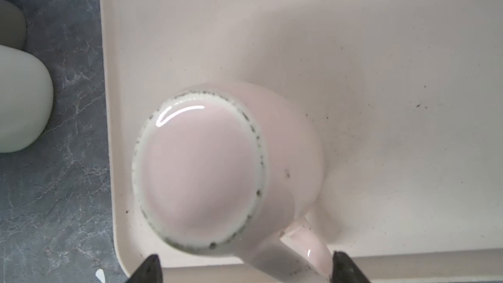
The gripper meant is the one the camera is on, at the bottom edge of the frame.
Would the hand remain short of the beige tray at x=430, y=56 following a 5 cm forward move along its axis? yes
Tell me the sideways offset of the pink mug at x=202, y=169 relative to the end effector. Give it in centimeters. My estimate is 1.3 cm left.
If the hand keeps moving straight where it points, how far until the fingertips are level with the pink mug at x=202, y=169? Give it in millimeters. Around 10 mm to go.
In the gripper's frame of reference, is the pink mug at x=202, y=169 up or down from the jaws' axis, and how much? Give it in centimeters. Go 3.4 cm up.
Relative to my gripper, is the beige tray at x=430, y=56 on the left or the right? My answer: right.
